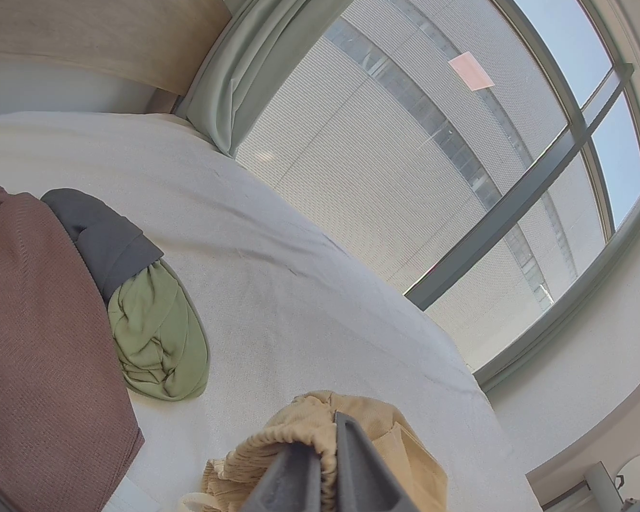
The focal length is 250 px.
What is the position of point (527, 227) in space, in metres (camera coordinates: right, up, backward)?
(1.261, 0.211, -1.245)

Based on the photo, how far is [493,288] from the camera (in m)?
1.406

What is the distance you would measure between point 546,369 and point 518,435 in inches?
20.84

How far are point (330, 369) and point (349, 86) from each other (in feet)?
3.836

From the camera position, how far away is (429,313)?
56.93 inches

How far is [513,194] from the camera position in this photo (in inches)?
48.47

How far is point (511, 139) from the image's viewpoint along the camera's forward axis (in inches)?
45.09

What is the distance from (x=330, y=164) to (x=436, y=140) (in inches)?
21.97

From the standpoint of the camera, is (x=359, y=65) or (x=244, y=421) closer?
(x=244, y=421)

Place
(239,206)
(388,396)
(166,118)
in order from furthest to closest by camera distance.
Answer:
(166,118) > (239,206) > (388,396)

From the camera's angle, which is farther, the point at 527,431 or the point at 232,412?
the point at 527,431

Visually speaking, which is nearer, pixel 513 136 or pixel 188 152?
pixel 188 152

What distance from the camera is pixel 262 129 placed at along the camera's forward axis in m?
1.069

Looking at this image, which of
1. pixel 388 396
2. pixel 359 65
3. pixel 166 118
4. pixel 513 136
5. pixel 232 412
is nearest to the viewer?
pixel 232 412

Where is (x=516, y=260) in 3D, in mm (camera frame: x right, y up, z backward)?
(1260, 2, -1334)

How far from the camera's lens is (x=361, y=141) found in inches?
44.89

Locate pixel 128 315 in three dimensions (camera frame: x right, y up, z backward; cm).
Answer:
(-17.0, -4.8, -18.2)

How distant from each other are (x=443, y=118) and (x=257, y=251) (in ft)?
3.869

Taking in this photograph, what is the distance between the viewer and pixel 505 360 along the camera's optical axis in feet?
4.821

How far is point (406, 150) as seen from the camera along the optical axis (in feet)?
3.837

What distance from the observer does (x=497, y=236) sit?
122.9cm

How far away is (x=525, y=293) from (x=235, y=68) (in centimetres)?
211.1

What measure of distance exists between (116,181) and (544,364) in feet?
7.897
